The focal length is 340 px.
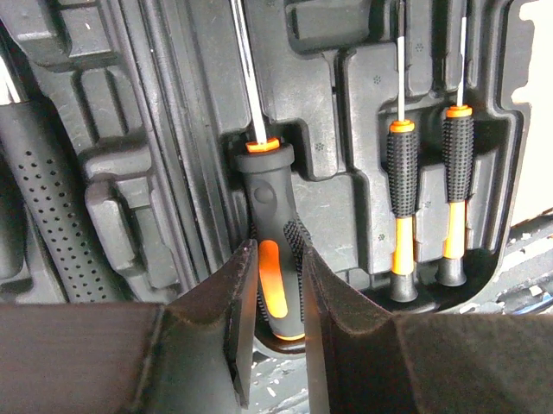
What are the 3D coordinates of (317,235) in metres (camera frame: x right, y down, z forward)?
(0.017, 0.012, 0.164)

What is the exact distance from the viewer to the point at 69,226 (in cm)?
13.5

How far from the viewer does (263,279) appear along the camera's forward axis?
15.1cm

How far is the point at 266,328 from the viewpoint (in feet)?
0.540

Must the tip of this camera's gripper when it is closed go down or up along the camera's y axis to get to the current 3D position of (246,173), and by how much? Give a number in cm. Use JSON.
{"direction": "up", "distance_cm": 3.3}

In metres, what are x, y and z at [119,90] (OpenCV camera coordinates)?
(-0.067, -0.049, 0.137)

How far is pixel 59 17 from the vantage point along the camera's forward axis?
0.111 m

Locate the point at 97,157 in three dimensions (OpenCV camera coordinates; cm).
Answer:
(-7.3, -2.1, 13.3)

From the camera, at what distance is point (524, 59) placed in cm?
14.1

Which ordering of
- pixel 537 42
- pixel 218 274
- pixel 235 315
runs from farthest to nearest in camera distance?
pixel 537 42
pixel 218 274
pixel 235 315

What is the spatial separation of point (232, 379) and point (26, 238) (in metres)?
0.114

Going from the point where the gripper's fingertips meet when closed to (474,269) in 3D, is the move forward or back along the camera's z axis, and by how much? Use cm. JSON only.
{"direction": "forward", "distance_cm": 3.4}

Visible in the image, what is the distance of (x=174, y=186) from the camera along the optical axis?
13.0cm

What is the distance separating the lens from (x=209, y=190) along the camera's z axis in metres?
0.134

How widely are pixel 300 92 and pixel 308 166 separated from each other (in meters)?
0.031

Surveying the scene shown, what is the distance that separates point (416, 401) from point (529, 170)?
8.89 inches

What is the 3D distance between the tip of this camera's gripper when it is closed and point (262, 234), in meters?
0.012

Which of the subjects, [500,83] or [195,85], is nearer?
[195,85]

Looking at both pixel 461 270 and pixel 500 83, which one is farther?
pixel 461 270

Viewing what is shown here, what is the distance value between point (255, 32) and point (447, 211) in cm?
12.5

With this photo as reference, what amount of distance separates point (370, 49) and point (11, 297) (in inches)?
7.18

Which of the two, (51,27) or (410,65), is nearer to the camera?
(51,27)

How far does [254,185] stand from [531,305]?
9.20 inches

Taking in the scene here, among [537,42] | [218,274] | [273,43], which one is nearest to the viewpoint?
[218,274]

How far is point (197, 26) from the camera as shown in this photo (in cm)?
11.8

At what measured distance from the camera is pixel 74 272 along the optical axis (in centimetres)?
14.2

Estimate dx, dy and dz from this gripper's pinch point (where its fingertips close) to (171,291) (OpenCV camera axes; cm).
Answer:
(-5.0, 1.9, 0.7)
